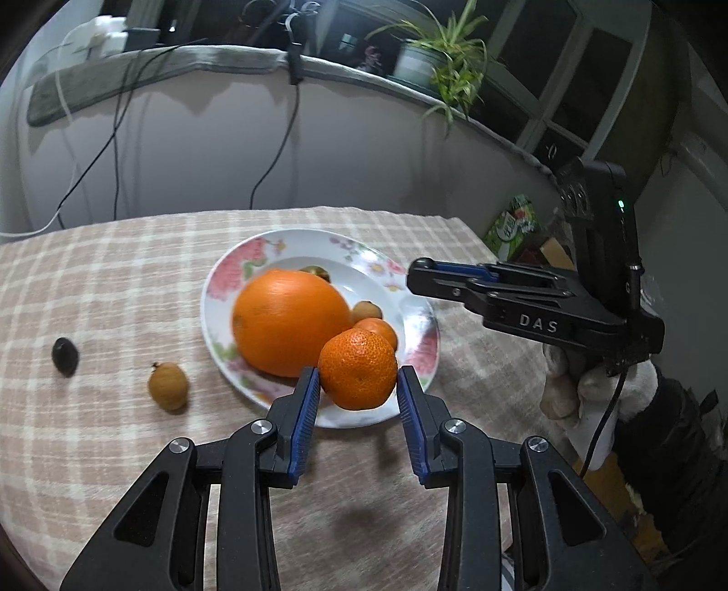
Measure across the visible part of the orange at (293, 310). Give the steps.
True span ~ 6.4 cm
Edge pixels: (246, 361), (323, 279)
Apparent span = sqrt((323 - 246)**2 + (361 - 279)**2) = 112 px
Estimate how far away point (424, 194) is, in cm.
61.0
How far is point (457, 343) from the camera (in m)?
0.260
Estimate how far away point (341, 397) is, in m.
0.114
